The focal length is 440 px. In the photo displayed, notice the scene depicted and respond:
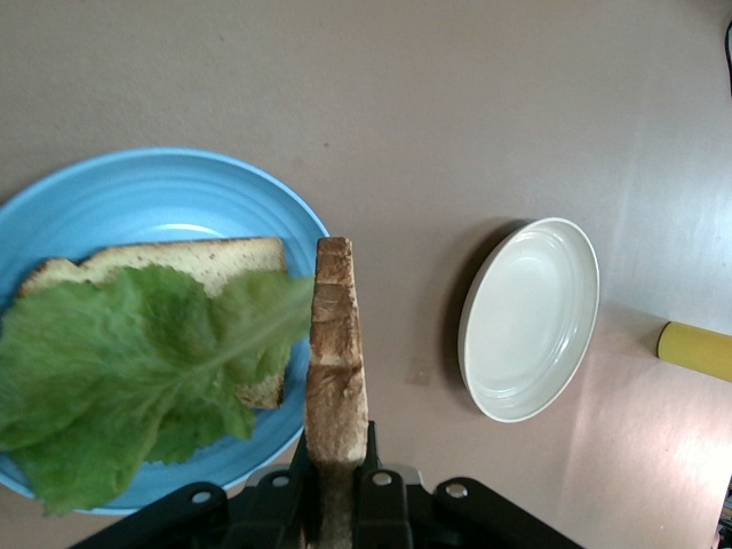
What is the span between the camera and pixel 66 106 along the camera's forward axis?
0.677 feet

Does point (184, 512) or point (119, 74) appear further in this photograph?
point (119, 74)

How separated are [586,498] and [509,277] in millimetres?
407

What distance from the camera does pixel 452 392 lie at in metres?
0.406

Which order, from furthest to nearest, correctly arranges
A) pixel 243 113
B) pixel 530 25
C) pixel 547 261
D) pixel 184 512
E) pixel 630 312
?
pixel 630 312 > pixel 547 261 > pixel 530 25 > pixel 243 113 > pixel 184 512

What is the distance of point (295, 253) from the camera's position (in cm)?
27.8

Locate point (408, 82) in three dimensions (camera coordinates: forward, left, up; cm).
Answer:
(31.0, -2.8, 13.8)

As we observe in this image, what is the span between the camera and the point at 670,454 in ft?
2.540

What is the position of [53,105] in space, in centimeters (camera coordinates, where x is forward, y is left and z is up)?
(20.4, 14.7, 8.1)

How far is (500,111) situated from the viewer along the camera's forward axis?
0.366 metres

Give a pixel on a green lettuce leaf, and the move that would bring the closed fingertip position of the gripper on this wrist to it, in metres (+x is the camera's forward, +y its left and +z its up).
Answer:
(126, 366), offset (0.046, 0.106, 0.021)

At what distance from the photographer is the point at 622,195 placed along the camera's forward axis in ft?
1.642

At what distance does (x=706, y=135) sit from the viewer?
58.9 centimetres

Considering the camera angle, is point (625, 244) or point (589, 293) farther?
point (625, 244)

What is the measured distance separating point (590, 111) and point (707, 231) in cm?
37.8

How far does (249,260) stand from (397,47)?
17.6 cm

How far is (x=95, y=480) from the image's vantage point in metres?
0.214

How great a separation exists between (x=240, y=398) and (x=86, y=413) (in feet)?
0.274

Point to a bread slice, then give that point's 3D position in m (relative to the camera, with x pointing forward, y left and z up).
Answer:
(220, 261), at (0.249, 0.084, 0.010)
